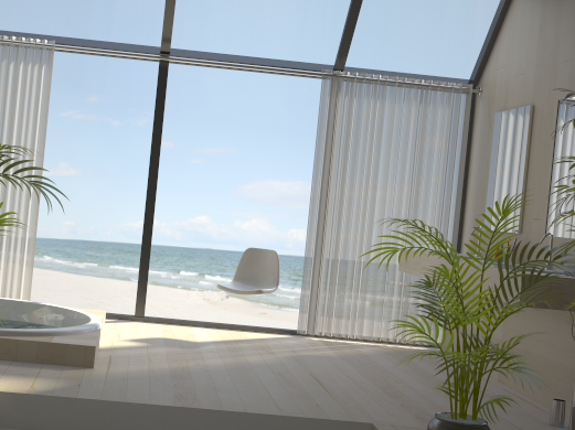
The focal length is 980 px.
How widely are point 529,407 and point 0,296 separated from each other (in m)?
3.94

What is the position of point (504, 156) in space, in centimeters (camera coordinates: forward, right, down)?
(713, 154, -42)

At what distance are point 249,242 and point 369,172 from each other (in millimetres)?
10370

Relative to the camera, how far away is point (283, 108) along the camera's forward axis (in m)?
17.9

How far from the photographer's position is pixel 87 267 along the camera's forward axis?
1754cm

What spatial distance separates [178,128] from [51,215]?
9.20 feet

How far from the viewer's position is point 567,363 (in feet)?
18.3

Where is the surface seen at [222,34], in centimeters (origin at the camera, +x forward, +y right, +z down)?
(1787, -120, -331)

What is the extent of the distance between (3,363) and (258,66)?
3.31 metres

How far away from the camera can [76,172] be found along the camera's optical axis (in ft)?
57.2

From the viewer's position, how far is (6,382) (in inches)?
187

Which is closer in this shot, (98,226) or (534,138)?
(534,138)

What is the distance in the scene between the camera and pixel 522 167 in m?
6.79

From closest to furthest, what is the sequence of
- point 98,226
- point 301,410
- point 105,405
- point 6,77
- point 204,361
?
point 105,405 → point 301,410 → point 204,361 → point 6,77 → point 98,226

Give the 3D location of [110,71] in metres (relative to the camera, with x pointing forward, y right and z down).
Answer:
(17.53, -3.21, -2.62)

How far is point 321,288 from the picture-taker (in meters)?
7.70

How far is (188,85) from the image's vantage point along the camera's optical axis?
17.8m

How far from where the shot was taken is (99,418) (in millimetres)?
4596

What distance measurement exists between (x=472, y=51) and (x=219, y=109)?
463cm

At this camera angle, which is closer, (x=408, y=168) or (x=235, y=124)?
(x=408, y=168)

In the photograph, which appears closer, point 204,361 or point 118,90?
point 204,361

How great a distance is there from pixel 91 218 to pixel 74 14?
12.1 feet

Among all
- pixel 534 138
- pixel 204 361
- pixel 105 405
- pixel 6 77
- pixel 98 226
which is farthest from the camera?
pixel 98 226
